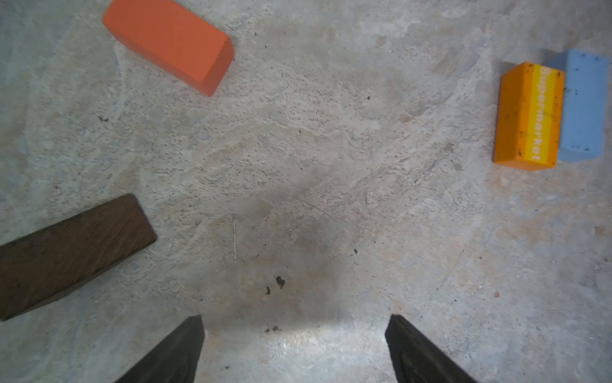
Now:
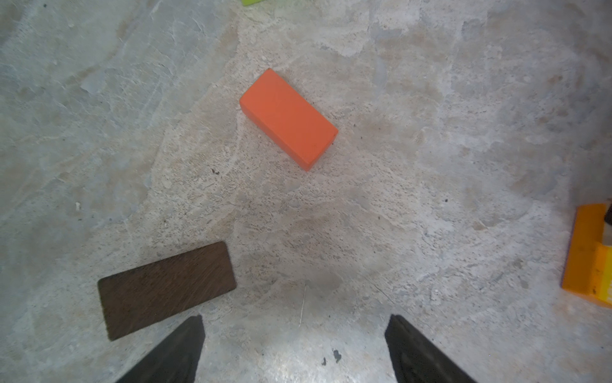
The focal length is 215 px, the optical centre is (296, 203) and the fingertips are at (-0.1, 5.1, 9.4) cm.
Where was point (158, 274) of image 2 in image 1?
[50, 241]
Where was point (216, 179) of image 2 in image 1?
[106, 127]
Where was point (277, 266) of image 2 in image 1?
[198, 207]
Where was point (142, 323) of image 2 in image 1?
[39, 296]
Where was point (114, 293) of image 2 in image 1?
out of view
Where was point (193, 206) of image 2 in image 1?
[86, 163]
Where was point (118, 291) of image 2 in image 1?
[1, 266]
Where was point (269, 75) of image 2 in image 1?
out of view
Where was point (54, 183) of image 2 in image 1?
out of view
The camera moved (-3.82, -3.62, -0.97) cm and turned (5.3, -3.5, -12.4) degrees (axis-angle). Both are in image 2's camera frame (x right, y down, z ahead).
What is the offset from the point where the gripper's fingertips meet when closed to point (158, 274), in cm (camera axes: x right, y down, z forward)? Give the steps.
Match in image 1: (50, 241)
Lens distortion: small
Without the rotation = (50, 241) rotated by (-5.3, 3.5, 12.4) degrees = (72, 209)
Parallax in x = 72 - 158 = -86 px
Pixels from centre = 72 - 296 = -224 px
Depth = (focal length × move right - pixels from centre × move ahead) / parallax = (215 × (-3.82) - (-224) × (-0.97)) / (-86) = (-821.3 - 217.28) / (-86) = -1038.58 / (-86) = 12.1 cm
Right of the camera ≈ -7.7 cm
Down from the camera ≈ 3.7 cm
From the fingertips = (right, down, depth) - fingertips = (-7.7, 3.7, 12.1) - (-0.1, 5.1, 9.4) = (-7.6, -1.4, 2.7) cm
Between the fingers? no
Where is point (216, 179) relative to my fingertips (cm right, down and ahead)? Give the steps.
Match in image 1: (106, 127)
Lens distortion: small
Without the rotation = (106, 127) rotated by (-5.3, 3.5, 12.4) degrees = (151, 117)
Parallax in x = 151 - 216 = -65 px
Pixels from centre = 151 - 296 = -145 px
Depth = (focal length × move right - pixels from centre × move ahead) / parallax = (215 × (-3.82) - (-145) × (-0.97)) / (-65) = (-821.3 - 140.65) / (-65) = -961.95 / (-65) = 14.8 cm
Right of the camera ≈ -5.5 cm
Down from the camera ≈ -1.5 cm
From the fingertips = (right, down, depth) - fingertips = (-5.5, -1.5, 14.8) - (-0.1, 5.1, 9.4) = (-5.4, -6.6, 5.4) cm
Between the fingers? no
